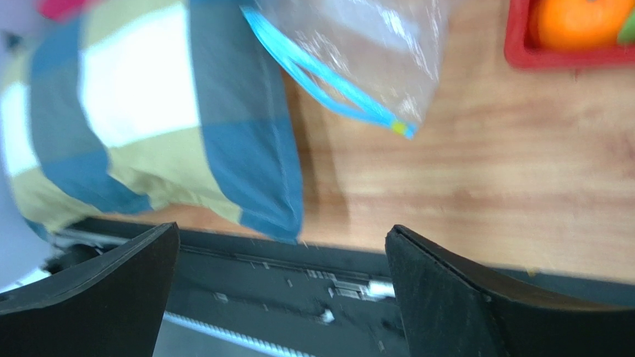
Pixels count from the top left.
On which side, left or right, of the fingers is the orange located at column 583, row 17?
Right.
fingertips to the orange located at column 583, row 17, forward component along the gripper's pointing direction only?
Around 20.6 cm.
